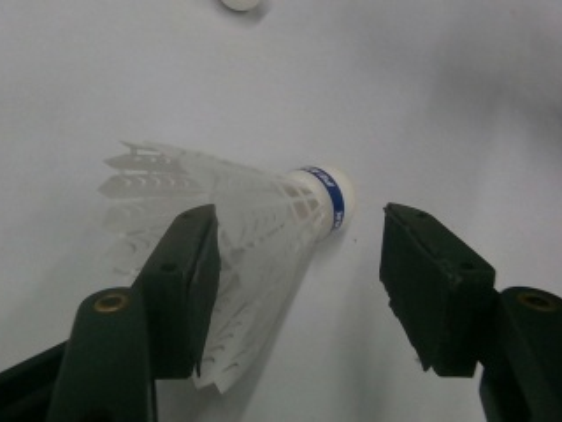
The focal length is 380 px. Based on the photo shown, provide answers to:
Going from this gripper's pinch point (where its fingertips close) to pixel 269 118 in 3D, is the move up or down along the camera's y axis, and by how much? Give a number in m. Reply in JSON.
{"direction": "up", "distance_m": 0.048}

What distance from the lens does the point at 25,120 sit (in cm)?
13.5

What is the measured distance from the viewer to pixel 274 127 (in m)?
0.168

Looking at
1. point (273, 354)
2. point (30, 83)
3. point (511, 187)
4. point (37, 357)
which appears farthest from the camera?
point (511, 187)

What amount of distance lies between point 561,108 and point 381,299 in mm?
190

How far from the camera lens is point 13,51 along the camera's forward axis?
0.147 meters

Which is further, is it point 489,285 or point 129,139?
point 129,139

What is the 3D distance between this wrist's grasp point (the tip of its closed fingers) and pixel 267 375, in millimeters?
45

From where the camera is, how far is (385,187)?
17.0 centimetres

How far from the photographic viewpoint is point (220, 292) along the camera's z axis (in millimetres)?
96

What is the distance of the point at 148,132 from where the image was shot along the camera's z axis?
14.8cm

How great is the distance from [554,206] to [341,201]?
0.135m

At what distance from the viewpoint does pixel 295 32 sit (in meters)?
0.202

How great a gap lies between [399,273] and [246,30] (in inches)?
6.03

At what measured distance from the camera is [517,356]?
2.40 inches

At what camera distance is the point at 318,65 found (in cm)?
19.5

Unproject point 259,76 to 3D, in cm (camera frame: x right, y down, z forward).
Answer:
(-1.1, -6.3, 17.9)

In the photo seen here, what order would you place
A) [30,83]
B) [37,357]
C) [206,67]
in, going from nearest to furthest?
1. [37,357]
2. [30,83]
3. [206,67]

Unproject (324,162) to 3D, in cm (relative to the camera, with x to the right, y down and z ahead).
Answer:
(1.8, -2.1, 16.6)

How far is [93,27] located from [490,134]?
0.204 meters

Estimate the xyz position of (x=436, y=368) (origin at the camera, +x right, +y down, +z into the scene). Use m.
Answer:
(0.031, 0.031, 0.077)

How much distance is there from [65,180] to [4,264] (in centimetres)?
3.4

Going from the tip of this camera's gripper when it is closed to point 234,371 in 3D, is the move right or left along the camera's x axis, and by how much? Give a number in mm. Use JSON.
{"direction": "left", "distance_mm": 18}

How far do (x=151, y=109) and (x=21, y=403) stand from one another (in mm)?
120

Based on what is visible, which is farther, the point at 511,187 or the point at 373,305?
the point at 511,187

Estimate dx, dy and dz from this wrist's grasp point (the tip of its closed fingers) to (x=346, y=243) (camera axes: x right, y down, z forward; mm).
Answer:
(21, 5, 37)
